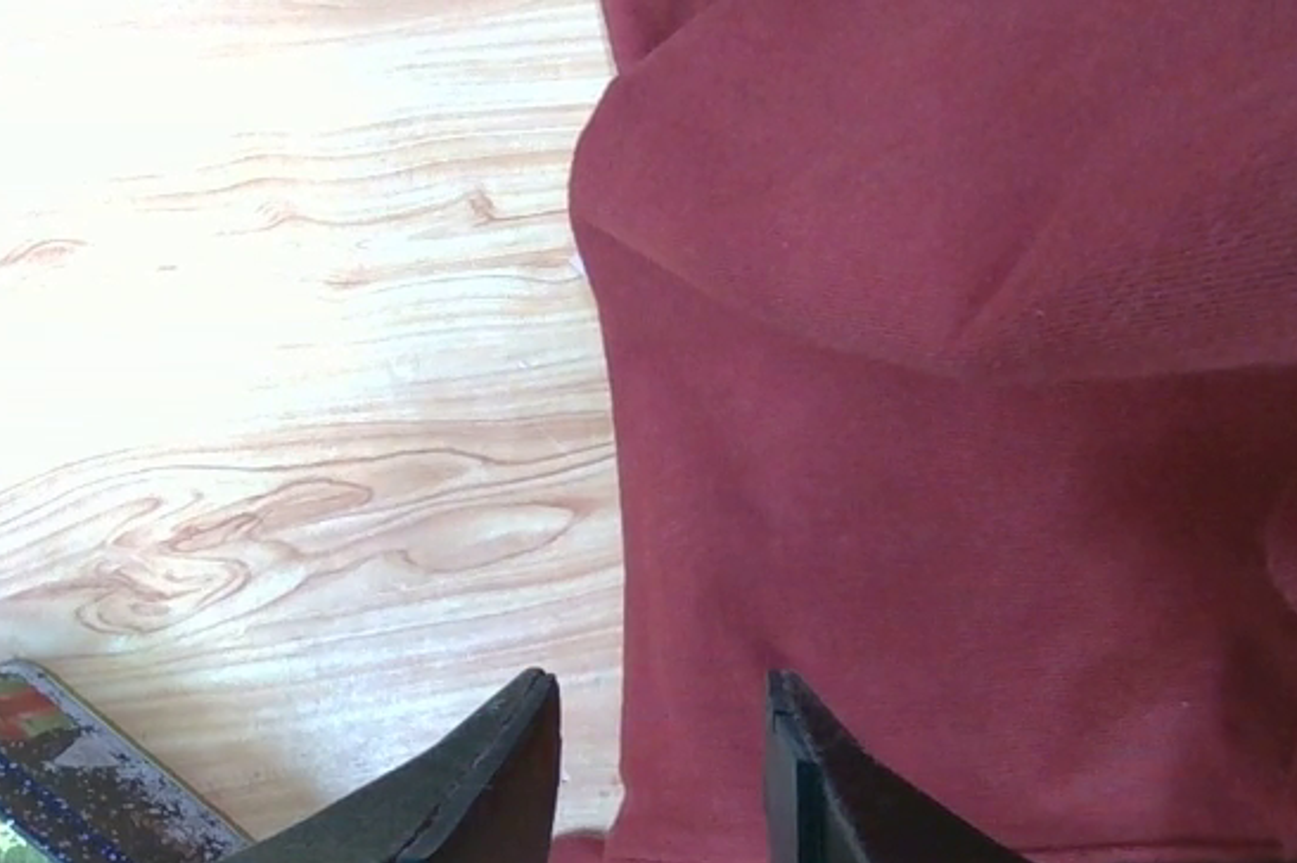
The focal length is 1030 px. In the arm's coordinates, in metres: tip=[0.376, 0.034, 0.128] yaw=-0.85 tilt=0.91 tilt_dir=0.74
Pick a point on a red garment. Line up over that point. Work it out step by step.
Red garment: at (1158, 318)
Spot straight below the gripper: (680, 669)
Offset right in the picture ≈ 0.055 m
Offset up in the picture ≈ 0.043 m
Picture right, in the arm's axes = (cos(yaw), sin(yaw)) = (cos(-0.85), sin(-0.85)) = (0.660, -0.751)
Picture up, in the arm's axes = (-sin(yaw), cos(yaw)) = (0.751, 0.660)
Move = offset right × picture right + offset up × picture up = 0.055 × (0.660, -0.751) + 0.043 × (0.751, 0.660) = (0.069, -0.013) m
Target = tip + move = (0.376, 0.034) + (0.069, -0.013) = (0.445, 0.021) m
Distance to move = √(0.069² + (-0.013)²) = 0.070 m
Lined up before moving (within 0.02 m)? 0.070 ≥ 0.02, so no
